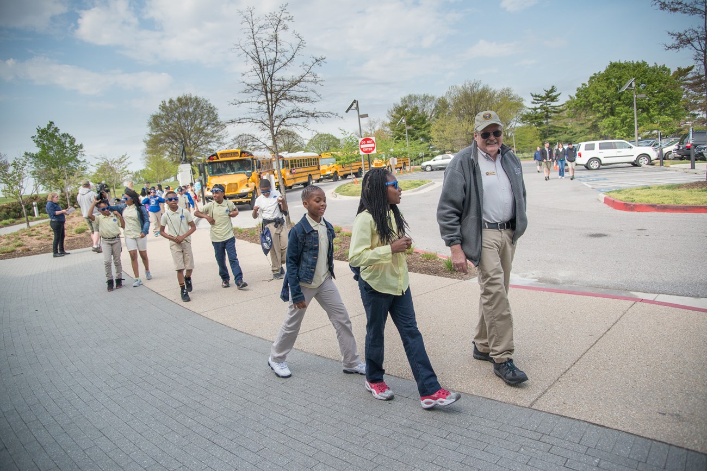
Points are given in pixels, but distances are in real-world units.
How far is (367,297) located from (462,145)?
191ft

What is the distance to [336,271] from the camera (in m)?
8.38

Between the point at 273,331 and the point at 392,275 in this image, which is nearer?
the point at 392,275

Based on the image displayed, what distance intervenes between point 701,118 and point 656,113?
5790 centimetres

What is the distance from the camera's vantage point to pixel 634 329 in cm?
432

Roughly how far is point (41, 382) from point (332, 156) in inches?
1647

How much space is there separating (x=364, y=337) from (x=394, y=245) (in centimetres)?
213

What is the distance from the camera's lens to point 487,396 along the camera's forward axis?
11.4ft

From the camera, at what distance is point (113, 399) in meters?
4.07

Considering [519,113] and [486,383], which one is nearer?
[486,383]

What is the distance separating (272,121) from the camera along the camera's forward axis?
11.6 metres

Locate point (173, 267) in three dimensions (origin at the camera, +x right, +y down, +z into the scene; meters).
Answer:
(-4.22, 0.75, 10.67)

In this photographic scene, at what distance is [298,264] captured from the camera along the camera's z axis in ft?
13.1

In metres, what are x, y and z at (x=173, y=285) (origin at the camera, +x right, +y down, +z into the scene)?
(-3.46, 0.96, 8.75)

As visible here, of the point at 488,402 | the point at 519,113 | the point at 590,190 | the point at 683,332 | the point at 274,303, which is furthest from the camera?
the point at 519,113

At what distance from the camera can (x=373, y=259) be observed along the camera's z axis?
3275 millimetres

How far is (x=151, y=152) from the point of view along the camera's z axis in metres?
63.3

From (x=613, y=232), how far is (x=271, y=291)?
7066 millimetres

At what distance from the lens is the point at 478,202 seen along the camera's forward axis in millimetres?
3658

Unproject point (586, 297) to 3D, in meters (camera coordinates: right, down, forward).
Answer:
(2.78, 0.75, 5.43)

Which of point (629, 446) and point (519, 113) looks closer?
point (629, 446)

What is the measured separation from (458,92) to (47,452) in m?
71.2

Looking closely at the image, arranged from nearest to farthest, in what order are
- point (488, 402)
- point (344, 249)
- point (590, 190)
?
point (488, 402) → point (344, 249) → point (590, 190)
